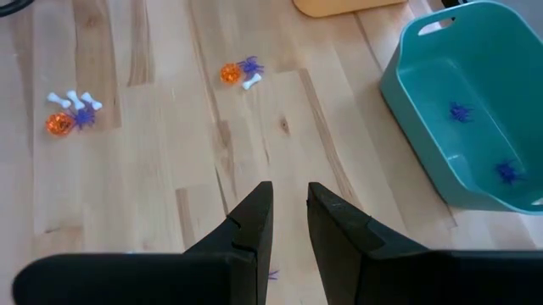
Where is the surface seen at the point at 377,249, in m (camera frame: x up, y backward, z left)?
(-0.021, -0.059, -0.024)

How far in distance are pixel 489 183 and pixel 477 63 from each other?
14.5 cm

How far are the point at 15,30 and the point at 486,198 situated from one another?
20.41 inches

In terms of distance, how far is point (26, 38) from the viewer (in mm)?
316

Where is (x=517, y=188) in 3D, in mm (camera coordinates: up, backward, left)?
(-40, -296, -270)

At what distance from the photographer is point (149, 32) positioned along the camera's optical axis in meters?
0.333

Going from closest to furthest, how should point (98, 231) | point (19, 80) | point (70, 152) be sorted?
point (98, 231) < point (70, 152) < point (19, 80)

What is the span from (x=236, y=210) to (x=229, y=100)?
0.813 feet

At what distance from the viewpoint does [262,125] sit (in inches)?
12.00

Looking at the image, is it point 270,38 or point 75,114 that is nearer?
point 75,114

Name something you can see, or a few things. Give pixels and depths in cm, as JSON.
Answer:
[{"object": "teal bin", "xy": [475, 93], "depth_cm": 33.4}]

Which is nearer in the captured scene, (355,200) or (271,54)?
(355,200)

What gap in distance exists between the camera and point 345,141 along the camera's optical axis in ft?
1.007

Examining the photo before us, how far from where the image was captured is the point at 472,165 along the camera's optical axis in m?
0.306

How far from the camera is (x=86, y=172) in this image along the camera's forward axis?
27.3 cm

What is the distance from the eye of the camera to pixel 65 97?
29.6 cm

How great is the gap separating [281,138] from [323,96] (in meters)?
0.075

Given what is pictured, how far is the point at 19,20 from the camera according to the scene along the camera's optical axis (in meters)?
0.323
